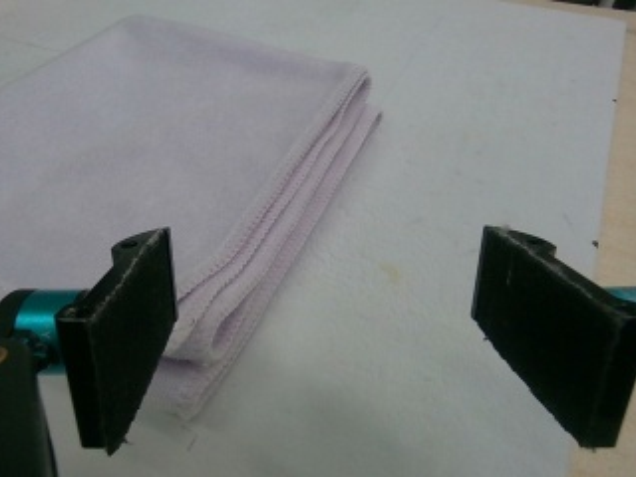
How far would I have to move to get from the point at (x=50, y=366) to the point at (x=517, y=62) in a straight line? (Unit: mm) Leave out the unit.

322

please estimate depth for the point at (x=48, y=271)
(Unit: mm) Leave out the unit.

169

What's the distance to the point at (x=436, y=106) from the camera position? (Unit: mm) Leave out the unit.

263

Looking at this photo, what's the depth of the point at (x=392, y=255)? (Unit: mm) Leave out the unit.

187

Tell me the distance from the camera to the point at (x=517, y=62). (Unit: mm) Leave out the unit.

299

Which one is less deep in the scene, the point at (x=50, y=366) or the point at (x=458, y=215)?

point at (x=50, y=366)

